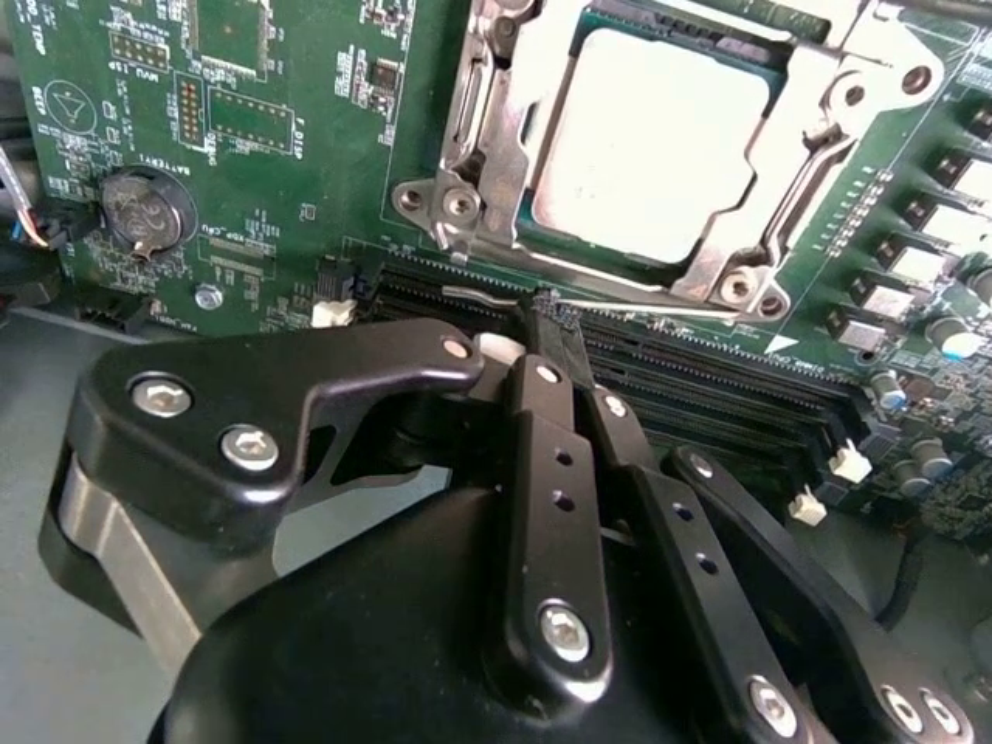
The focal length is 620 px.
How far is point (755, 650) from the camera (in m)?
0.07
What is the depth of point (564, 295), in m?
0.16
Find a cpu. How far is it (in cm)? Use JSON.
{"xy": [651, 140], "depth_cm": 12.7}
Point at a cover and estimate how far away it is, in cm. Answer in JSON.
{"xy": [493, 148], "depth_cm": 13.3}
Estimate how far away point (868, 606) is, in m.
0.17
